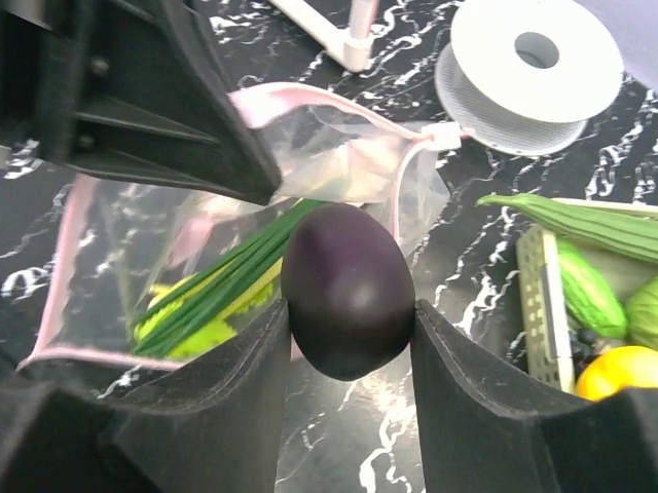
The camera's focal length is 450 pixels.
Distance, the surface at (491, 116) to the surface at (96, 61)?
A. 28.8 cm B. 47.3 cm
B. 47.3 cm
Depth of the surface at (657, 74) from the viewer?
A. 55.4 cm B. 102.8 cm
A. 55.4 cm
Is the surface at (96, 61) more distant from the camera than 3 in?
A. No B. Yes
B. Yes
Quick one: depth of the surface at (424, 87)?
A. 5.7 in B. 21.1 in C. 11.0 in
B. 21.1 in
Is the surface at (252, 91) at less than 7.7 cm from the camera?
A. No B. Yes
A. No
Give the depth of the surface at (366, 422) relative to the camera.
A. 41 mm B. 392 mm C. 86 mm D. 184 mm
B. 392 mm
